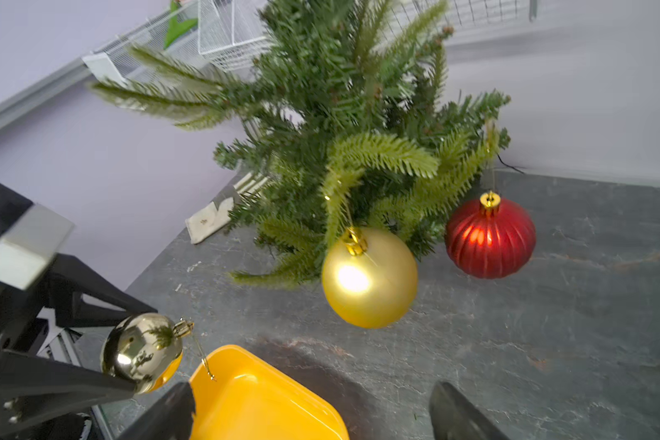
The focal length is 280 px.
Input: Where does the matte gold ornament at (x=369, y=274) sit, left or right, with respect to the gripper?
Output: right
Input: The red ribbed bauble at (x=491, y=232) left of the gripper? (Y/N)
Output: N
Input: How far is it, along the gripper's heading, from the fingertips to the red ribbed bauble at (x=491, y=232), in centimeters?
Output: 10.6
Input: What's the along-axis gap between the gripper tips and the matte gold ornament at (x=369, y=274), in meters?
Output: 0.057
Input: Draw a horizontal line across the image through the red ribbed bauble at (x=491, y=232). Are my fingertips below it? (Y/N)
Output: Y
